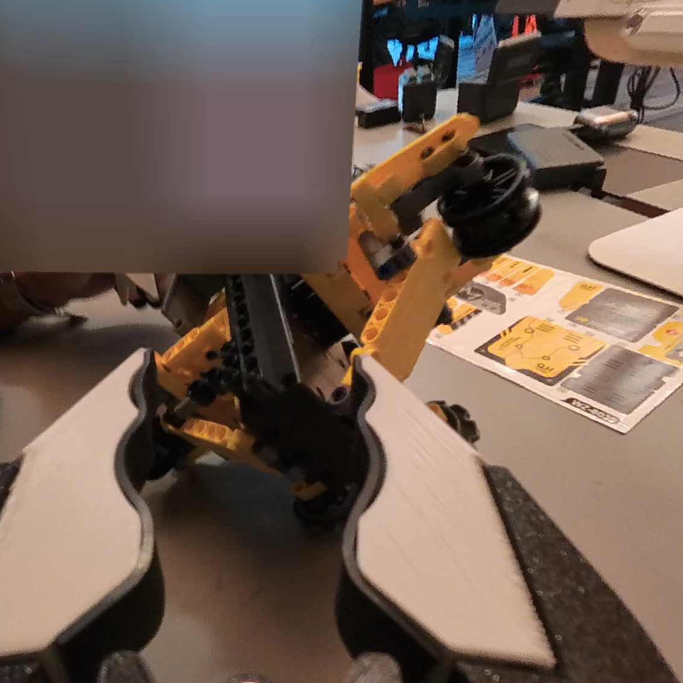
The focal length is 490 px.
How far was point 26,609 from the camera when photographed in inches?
2.19

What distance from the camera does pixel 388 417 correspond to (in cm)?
10.7

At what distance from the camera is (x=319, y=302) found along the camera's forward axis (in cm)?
20.0

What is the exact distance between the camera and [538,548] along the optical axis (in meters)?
0.08

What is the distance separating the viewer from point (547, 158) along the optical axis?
0.53 m

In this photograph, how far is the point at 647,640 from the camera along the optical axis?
0.07 metres

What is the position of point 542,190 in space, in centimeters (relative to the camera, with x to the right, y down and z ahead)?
(18.2, -13.6, 52.5)

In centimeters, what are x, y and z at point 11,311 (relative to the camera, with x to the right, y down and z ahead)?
(-26.5, -2.3, 35.8)

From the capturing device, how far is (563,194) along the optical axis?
0.51 metres

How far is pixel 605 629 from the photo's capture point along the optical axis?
6.7 cm

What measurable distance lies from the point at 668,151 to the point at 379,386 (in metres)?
0.58

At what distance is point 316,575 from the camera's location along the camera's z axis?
196mm

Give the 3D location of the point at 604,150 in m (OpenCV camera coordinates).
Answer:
(0.265, -0.191, 0.598)
